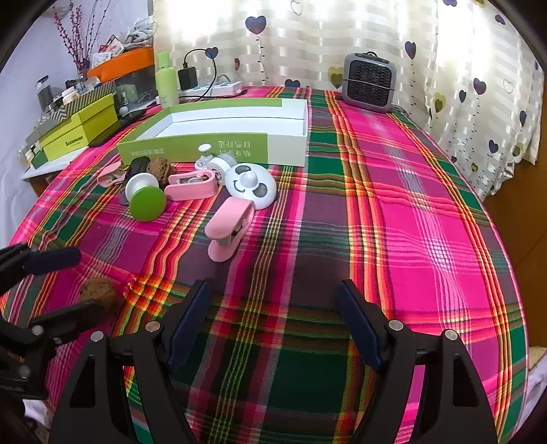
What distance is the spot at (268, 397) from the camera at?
About 0.080 m.
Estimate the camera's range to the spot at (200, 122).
Its depth is about 0.307 m.
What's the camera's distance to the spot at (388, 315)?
It's about 0.106 m away.
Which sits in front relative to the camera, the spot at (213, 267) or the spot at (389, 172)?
Should be the spot at (213, 267).
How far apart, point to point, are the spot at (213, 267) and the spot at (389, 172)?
My estimate is 0.204 m.
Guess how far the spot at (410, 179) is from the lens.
Approximately 0.198 m.
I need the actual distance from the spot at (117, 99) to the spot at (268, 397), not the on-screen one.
Best guess: 0.831 m.
